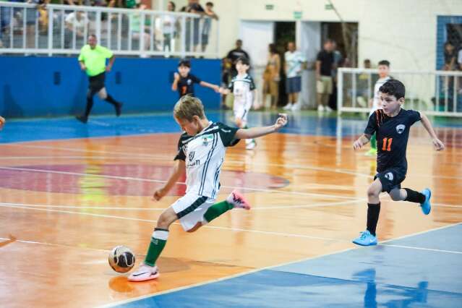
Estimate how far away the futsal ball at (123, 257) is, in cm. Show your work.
Edge pixels: (108, 259), (135, 259)
Real span ≈ 25.4 cm
Span in the image = 135 − 108 = 27 px
Focal length ≈ 1010 px
Distance = focal length × real span / span in the image = 1010 × 25.4 / 27 = 950.1 cm
